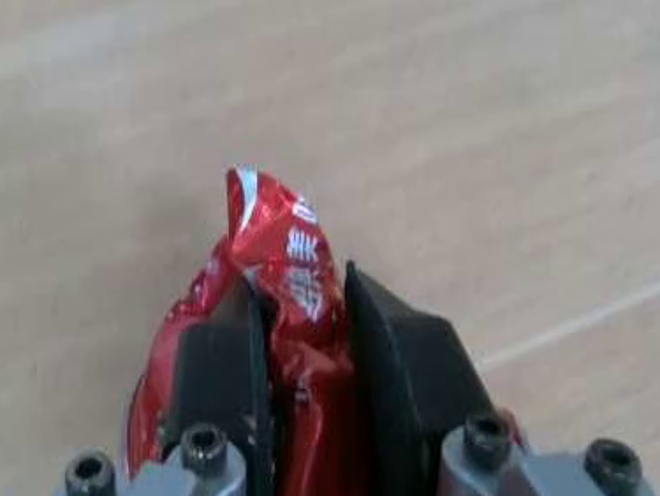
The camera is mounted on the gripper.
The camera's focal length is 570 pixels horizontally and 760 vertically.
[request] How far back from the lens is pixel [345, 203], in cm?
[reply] ~19 centimeters.
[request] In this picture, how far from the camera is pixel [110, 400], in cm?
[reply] ~15 centimeters.
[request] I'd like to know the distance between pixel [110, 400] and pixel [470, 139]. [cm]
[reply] ~14 centimeters.
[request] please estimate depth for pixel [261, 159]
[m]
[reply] ~0.19 meters.
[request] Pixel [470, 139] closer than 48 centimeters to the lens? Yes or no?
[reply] Yes.
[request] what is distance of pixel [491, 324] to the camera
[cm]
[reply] ~18 centimeters.
